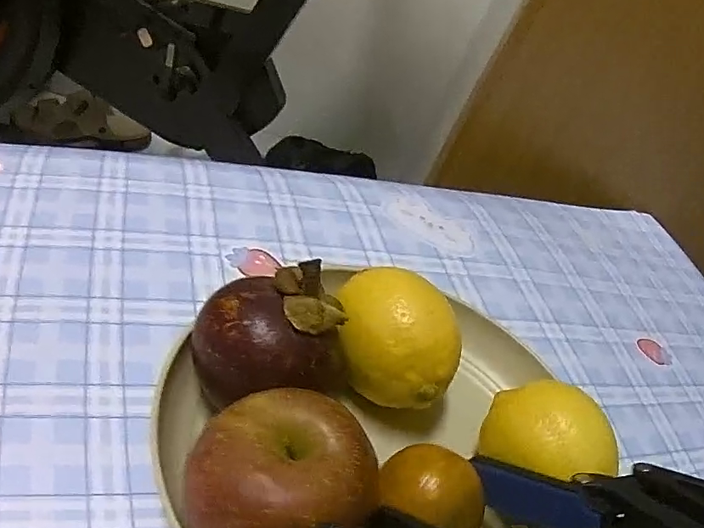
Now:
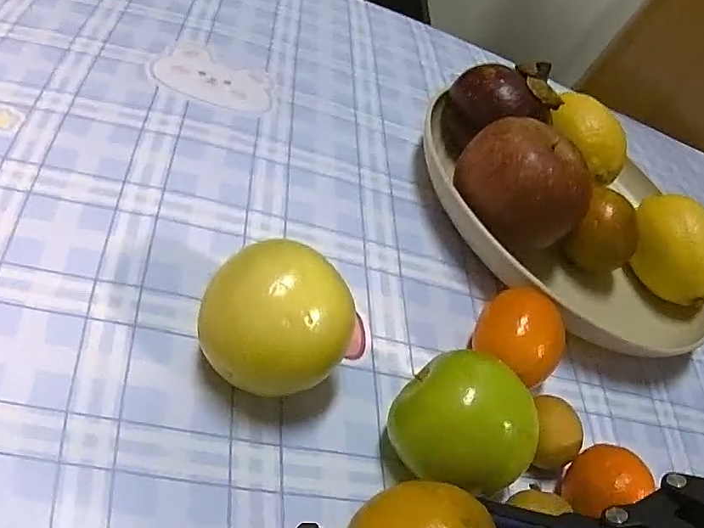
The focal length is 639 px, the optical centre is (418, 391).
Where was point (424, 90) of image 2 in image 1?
[192, 297]
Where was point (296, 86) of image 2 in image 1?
[11, 374]
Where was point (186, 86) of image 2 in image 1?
out of view
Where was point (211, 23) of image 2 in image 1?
out of view
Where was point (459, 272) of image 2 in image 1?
out of view
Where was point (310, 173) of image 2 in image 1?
out of view
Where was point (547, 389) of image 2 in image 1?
out of view
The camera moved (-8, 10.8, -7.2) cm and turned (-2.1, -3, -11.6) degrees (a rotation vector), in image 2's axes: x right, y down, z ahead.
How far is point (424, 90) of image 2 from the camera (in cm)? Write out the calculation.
Match in image 1: (192, 297)
Lens distortion: too large to triangulate
Estimated depth ≈ 35.0 cm
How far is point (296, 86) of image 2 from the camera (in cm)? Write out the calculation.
Match in image 1: (11, 374)
Lens distortion: too large to triangulate
Estimated depth ≈ 29.0 cm
